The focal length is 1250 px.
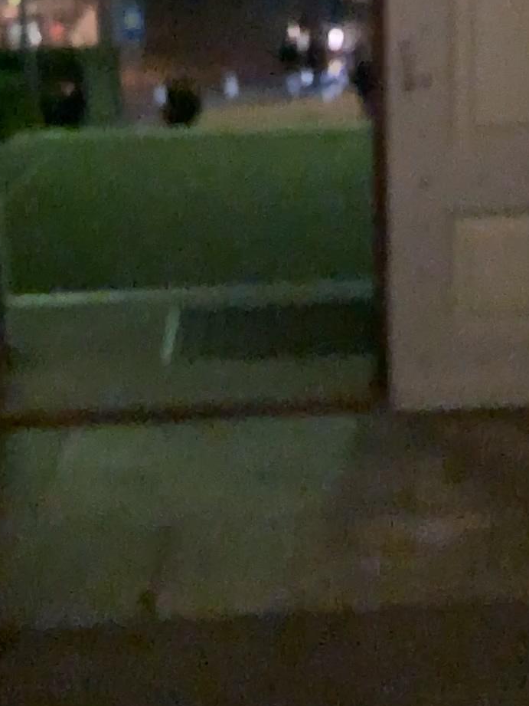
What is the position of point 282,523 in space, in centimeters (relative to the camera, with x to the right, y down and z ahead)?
(5, 45, 338)

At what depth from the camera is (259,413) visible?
413 cm

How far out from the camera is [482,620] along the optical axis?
286cm

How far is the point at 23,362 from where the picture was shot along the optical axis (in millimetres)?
4660

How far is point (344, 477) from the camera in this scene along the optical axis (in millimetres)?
3644

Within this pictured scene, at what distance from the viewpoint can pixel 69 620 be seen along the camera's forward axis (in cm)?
293

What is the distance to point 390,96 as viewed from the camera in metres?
3.78

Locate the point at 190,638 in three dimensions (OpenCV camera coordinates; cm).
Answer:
(-17, 64, 285)

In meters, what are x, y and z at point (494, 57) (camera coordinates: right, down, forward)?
(0.70, -0.90, 3.73)

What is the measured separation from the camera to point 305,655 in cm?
277

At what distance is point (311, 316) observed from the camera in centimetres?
489

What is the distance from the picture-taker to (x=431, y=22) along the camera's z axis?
145 inches
